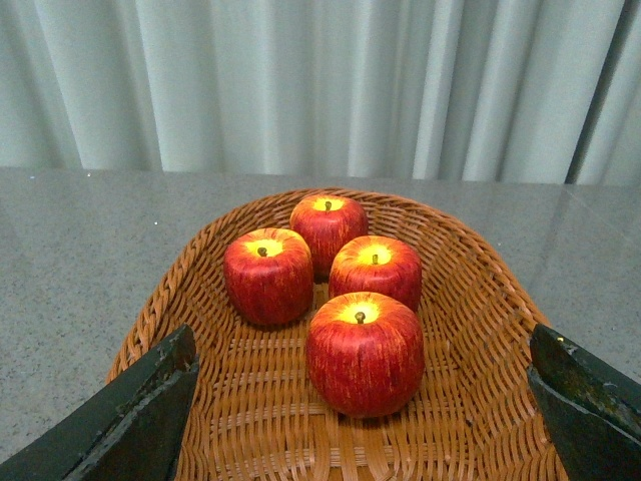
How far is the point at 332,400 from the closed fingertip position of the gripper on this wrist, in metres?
0.142

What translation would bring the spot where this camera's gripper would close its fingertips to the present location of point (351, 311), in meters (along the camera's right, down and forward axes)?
(0.009, 0.017, 0.134)

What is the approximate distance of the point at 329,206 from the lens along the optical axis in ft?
1.129

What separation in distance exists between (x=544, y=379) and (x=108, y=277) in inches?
15.50

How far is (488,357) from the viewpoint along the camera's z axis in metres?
0.256

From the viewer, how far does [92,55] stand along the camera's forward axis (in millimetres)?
576

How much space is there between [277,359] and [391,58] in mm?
471

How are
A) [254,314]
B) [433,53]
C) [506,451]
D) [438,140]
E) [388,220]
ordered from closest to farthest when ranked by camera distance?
[506,451] → [254,314] → [388,220] → [433,53] → [438,140]

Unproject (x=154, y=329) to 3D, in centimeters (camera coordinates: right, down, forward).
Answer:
(-9.5, 4.7, 22.9)

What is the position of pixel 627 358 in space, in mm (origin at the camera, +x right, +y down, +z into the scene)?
(236, 86, 304)

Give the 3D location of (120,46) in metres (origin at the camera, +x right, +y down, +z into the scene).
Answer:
(-0.299, -0.300, 0.595)

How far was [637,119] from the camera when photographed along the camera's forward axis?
1.901ft

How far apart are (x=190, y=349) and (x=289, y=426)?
167 millimetres

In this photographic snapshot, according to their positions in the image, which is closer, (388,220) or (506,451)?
(506,451)

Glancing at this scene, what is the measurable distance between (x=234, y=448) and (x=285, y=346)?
0.085 meters

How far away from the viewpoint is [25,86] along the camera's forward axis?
2.023 feet

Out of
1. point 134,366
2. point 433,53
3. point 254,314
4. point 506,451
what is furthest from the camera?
point 433,53

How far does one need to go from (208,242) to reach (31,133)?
52.8 centimetres

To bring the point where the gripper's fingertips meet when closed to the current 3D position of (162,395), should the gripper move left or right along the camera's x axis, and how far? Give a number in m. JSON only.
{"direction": "left", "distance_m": 0.041}

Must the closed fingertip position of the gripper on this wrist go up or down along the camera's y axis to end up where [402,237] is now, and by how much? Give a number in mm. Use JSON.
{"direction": "up", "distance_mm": 30}

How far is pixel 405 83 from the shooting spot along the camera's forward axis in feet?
1.958

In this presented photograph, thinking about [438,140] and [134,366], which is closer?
[134,366]

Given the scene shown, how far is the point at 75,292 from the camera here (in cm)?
36.7

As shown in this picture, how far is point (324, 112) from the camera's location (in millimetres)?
630

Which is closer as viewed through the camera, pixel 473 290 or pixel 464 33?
pixel 473 290

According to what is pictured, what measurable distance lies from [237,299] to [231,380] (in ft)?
0.184

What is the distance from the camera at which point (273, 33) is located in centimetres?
54.2
